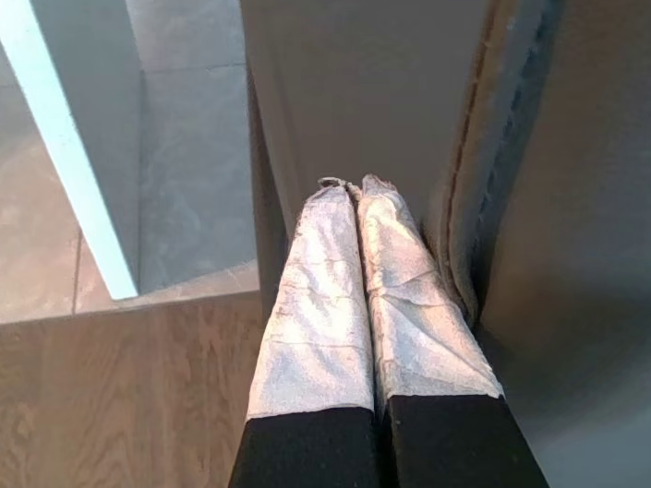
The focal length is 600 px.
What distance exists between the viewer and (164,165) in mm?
1119

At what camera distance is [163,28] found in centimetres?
140.5

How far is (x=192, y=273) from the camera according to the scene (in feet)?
3.164

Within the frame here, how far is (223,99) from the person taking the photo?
1.249 m

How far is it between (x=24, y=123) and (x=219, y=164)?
419 mm

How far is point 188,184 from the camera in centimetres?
109.1

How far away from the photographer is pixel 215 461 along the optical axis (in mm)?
784

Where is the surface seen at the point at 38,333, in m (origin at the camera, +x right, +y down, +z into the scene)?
(-0.429, 0.134, 0.885)

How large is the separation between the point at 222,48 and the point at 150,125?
298 millimetres

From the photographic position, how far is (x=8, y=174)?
1.091 m

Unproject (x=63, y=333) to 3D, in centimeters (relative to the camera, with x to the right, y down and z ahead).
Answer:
(-39.2, 13.4, 88.7)

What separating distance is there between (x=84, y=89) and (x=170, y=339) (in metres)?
0.375

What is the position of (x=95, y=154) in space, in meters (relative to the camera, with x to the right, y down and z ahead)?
(-0.293, -0.114, 0.756)

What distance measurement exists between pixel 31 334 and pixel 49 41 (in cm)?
47.2

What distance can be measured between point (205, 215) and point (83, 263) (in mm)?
216

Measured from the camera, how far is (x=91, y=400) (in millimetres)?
826

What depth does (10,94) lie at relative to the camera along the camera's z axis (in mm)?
1236

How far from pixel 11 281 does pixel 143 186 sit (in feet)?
0.907
